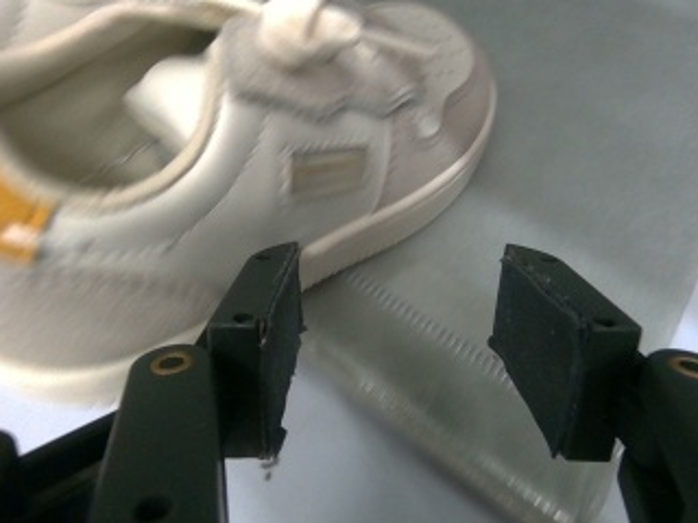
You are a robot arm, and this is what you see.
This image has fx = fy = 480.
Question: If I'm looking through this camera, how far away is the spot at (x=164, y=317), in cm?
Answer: 9.0 cm.

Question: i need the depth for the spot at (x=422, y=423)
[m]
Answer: 0.119 m.

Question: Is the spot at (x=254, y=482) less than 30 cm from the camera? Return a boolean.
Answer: True

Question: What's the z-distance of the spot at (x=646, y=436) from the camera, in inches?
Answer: 2.6 in.

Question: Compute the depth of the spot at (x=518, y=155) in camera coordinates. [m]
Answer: 0.165 m.

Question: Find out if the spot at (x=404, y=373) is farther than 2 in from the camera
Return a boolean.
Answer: True

